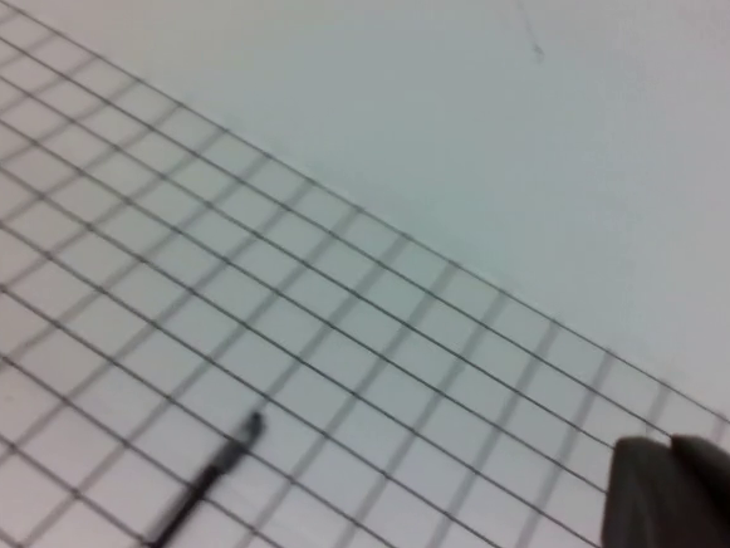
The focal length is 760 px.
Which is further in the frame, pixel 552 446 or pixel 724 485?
pixel 552 446

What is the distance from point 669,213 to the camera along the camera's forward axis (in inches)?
21.20

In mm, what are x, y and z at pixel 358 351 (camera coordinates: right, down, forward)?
(-5, 60, 587)

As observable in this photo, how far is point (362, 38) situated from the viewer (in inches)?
22.50

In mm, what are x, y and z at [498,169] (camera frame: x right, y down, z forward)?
(102, -80, 585)

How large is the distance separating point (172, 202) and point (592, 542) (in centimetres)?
41.4

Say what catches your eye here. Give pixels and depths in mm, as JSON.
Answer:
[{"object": "pen", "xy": [209, 482], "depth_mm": 490}]

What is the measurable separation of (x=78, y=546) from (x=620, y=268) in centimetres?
42.2

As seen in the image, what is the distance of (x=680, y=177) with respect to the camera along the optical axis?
518mm

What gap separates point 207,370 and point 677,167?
351 mm

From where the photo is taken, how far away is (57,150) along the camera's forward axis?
25.07 inches

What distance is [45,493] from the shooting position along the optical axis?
46.0 cm

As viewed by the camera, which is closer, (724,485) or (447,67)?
(724,485)

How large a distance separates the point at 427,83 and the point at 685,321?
0.267 meters

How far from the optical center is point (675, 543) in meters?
0.087

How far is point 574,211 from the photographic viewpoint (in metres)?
0.575

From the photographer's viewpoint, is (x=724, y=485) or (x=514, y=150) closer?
(x=724, y=485)

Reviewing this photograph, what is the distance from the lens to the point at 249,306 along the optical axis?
1.931 ft
